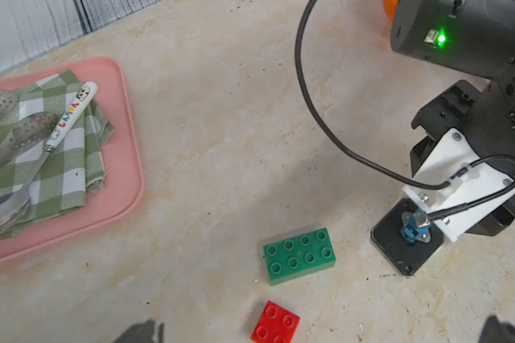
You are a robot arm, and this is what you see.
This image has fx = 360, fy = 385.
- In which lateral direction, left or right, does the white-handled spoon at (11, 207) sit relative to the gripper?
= left
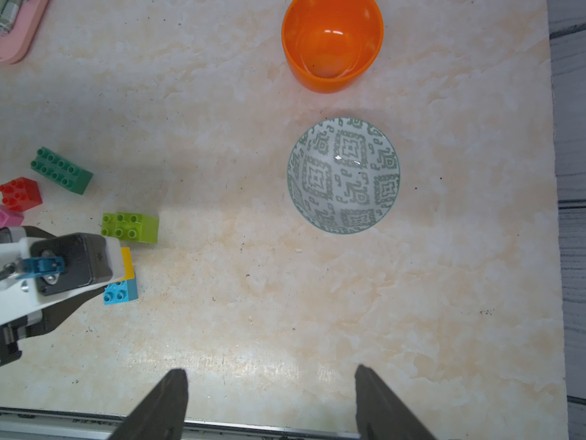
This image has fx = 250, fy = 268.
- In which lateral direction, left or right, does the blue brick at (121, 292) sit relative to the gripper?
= left
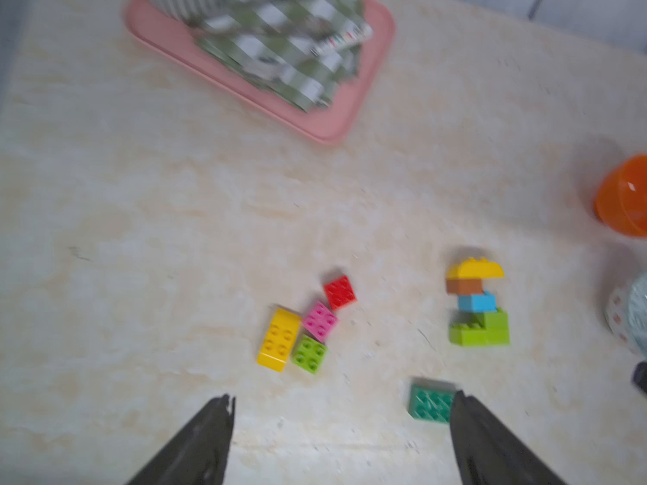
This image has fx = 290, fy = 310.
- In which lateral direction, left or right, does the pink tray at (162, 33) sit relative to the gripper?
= left
